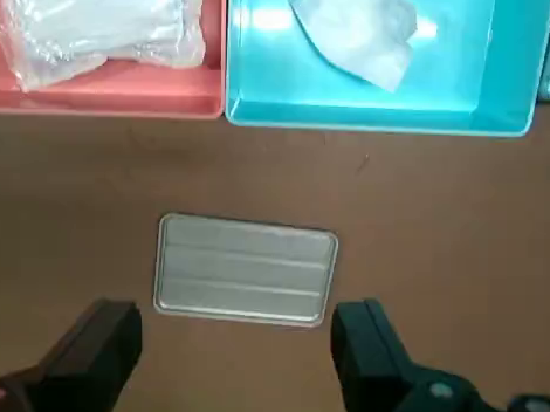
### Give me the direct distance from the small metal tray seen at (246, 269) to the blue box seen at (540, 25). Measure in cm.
44.5

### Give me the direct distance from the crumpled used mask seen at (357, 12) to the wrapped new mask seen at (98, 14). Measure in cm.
28.4

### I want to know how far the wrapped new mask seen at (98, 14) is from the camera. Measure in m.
0.486

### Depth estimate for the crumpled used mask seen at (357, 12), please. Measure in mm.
507

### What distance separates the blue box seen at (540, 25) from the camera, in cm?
45.4

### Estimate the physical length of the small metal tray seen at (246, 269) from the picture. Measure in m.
0.241

